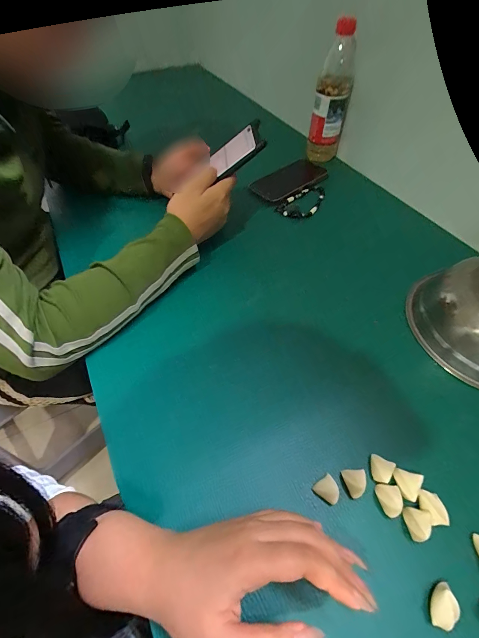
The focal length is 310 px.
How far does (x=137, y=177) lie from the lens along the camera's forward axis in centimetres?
60.1

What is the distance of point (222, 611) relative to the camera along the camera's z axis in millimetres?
202

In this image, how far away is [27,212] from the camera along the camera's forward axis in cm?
44.9

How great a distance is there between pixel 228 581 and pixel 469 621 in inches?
7.83

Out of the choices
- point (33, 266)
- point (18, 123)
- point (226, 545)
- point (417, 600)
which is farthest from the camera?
point (33, 266)

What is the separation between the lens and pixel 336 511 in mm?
286

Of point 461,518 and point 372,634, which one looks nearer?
point 372,634

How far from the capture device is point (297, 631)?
0.202m

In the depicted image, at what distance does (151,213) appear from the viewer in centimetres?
64.0

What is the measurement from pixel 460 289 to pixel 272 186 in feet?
1.296

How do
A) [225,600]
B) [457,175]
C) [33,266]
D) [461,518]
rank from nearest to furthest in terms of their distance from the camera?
[225,600] → [461,518] → [33,266] → [457,175]

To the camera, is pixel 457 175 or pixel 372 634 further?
pixel 457 175

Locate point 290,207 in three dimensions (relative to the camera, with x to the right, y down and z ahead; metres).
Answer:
(0.093, -0.203, 0.562)

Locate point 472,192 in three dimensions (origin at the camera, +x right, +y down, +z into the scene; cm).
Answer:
(76.5, -41.5, 100.7)

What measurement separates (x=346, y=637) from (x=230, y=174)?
505mm

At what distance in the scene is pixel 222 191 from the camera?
43.0 cm

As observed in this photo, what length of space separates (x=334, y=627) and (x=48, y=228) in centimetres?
63.4

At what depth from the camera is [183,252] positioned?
42.6cm

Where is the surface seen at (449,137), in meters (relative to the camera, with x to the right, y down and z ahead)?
(0.701, -0.606, 1.025)

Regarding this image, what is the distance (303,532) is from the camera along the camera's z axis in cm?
22.4

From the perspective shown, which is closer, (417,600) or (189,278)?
(417,600)

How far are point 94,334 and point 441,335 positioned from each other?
437 mm

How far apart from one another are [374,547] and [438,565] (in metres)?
0.051
